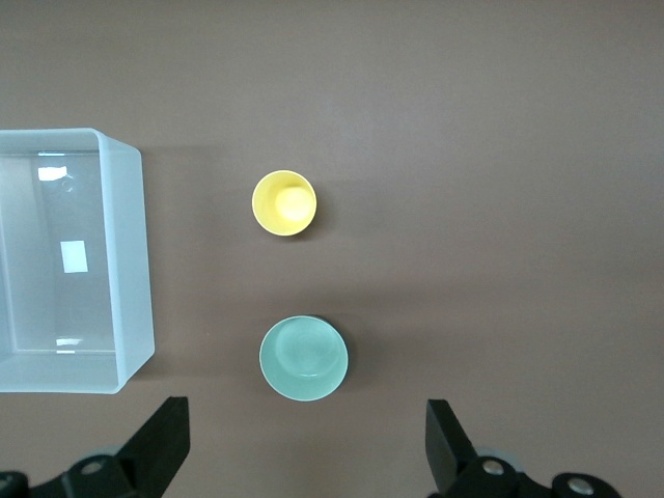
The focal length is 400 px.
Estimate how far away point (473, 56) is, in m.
0.514
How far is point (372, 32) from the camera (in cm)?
51.5
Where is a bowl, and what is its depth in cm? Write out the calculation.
Position in the image: (303, 350)
Opposite edges: (272, 327), (334, 389)
Size in pixels = sqrt((334 - 272)^2 + (389 - 327)^2) = 88 px
Actual size ≈ 12.4 cm
Distance = focal length * actual size / size in pixels = 400 * 12.4 / 88 = 56.4 cm
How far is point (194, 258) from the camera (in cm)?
57.5
